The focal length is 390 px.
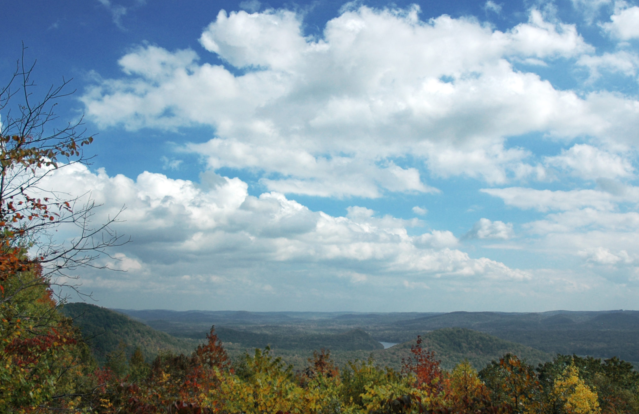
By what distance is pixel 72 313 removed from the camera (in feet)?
114

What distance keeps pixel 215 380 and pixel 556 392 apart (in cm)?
1867

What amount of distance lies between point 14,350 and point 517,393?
40.8 ft

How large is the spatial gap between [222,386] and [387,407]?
321cm

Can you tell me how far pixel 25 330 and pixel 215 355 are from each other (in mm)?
24184

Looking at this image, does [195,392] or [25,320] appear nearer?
[25,320]

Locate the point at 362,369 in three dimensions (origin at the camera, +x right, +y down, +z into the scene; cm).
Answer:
(160, 595, 1420)

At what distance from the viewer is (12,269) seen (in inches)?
272

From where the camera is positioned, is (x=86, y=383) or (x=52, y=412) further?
(x=86, y=383)

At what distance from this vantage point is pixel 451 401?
32.0ft

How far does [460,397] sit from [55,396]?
32.7 feet

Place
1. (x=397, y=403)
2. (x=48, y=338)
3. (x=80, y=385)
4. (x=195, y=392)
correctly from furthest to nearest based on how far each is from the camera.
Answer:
(x=80, y=385)
(x=195, y=392)
(x=48, y=338)
(x=397, y=403)

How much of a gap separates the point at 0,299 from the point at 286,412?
33.3ft

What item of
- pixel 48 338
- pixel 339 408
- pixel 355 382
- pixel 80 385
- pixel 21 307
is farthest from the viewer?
pixel 80 385

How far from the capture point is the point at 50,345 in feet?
35.8

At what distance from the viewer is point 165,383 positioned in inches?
1118

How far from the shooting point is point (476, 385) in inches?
663

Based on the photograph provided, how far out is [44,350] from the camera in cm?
1082

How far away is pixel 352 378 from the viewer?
47.8 feet

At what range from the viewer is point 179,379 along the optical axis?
102 feet

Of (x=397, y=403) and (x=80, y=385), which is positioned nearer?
(x=397, y=403)

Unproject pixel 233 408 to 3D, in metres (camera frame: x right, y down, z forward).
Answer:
(-1.52, 3.61, 7.05)

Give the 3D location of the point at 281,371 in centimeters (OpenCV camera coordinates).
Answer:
(-75, 328, 782)
